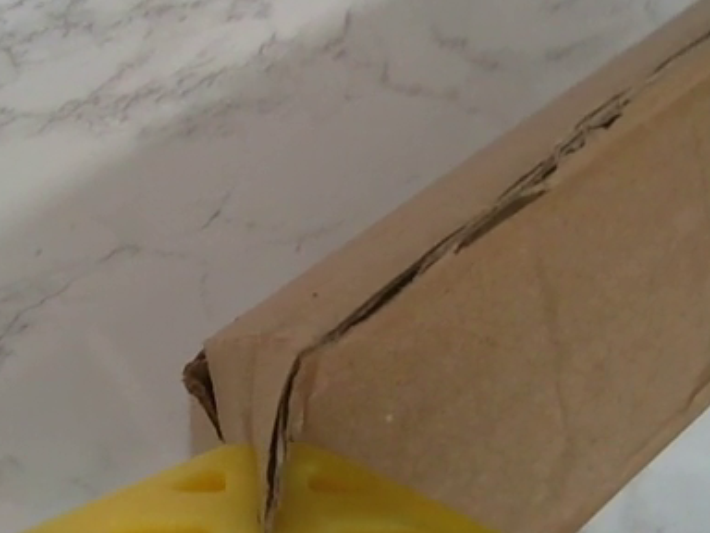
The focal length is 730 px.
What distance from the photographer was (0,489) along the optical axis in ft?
0.85

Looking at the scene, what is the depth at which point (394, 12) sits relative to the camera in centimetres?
36.2

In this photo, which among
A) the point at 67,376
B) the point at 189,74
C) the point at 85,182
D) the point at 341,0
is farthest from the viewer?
the point at 341,0

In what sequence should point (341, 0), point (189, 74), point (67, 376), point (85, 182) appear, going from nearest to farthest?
point (67, 376), point (85, 182), point (189, 74), point (341, 0)

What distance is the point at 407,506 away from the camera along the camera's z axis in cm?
7.6

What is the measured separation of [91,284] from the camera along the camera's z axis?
29.4cm

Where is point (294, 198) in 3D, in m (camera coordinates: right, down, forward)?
(-0.027, -0.030, 0.318)

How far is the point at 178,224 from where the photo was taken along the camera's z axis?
30.8 cm

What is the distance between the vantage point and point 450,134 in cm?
33.7

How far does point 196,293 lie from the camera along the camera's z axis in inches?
11.70

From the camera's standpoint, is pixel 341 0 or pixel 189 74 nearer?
pixel 189 74

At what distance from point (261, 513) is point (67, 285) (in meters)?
0.25

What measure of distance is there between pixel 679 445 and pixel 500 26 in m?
0.20

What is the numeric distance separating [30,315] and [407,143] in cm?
18.1

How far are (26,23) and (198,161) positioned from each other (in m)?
0.12

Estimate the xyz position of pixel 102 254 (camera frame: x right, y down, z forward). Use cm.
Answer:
(-10.8, -0.5, 30.0)

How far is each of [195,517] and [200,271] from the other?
9.31 inches

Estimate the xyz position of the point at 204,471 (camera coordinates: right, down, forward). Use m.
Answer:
(-0.017, 0.023, 0.081)

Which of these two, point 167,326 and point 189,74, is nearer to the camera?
point 167,326

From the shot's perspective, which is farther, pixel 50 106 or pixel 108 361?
pixel 50 106

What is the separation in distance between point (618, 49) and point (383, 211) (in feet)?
0.48

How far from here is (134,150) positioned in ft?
1.05

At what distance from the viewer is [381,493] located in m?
0.08
